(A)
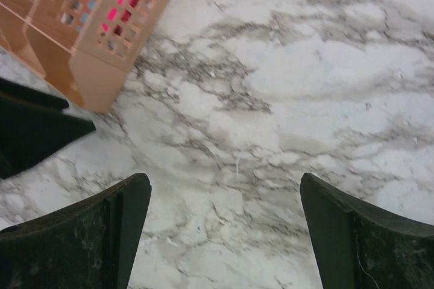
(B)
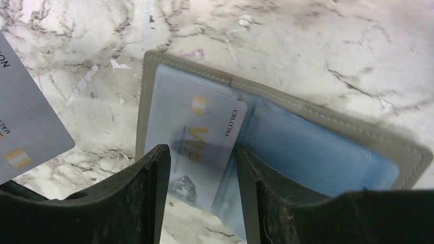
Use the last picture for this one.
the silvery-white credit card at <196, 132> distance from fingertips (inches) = 0.6
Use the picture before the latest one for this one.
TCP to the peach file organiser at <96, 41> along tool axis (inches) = 7.8
